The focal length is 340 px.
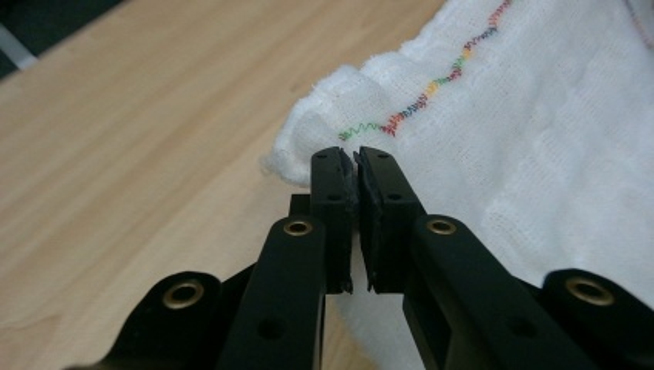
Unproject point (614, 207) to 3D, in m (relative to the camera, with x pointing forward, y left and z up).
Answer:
(0.158, -0.137, -0.010)

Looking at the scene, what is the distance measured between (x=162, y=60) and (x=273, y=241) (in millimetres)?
227

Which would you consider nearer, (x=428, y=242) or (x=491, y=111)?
(x=428, y=242)

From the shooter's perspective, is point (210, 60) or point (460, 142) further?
point (210, 60)

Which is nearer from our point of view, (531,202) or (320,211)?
(320,211)

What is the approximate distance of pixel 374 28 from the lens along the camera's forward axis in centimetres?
24.3

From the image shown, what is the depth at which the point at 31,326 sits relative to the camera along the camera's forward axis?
157 millimetres

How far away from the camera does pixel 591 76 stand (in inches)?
7.33

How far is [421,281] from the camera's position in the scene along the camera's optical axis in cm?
7.4

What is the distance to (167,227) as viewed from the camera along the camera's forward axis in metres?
0.177

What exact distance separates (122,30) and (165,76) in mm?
73

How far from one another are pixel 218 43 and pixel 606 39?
0.825 ft

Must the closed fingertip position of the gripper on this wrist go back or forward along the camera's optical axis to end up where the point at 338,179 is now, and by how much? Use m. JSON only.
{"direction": "back", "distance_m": 0.023}

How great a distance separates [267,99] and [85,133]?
11.8 cm

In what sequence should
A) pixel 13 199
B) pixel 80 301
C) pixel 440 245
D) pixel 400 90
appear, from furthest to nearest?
1. pixel 13 199
2. pixel 80 301
3. pixel 400 90
4. pixel 440 245

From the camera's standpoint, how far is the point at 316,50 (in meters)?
0.236

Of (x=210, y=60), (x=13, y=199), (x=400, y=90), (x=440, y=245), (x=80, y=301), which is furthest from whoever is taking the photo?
(x=210, y=60)

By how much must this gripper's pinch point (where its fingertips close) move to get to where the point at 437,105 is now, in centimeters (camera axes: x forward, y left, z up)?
(2.7, -3.6, 3.5)

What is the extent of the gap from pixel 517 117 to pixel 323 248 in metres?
0.142

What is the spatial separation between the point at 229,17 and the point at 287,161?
201 mm

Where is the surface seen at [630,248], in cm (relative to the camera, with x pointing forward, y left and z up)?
(14.8, -13.5, -2.8)

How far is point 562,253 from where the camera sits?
14.6 centimetres

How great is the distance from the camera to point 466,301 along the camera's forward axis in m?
0.054

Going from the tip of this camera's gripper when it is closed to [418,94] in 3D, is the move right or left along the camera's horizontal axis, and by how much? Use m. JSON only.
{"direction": "right", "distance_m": 0.028}

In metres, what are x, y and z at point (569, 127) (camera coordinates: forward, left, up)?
(0.175, -0.128, 0.031)

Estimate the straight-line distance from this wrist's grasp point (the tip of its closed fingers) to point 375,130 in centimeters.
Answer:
2.4

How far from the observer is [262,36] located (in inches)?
9.72
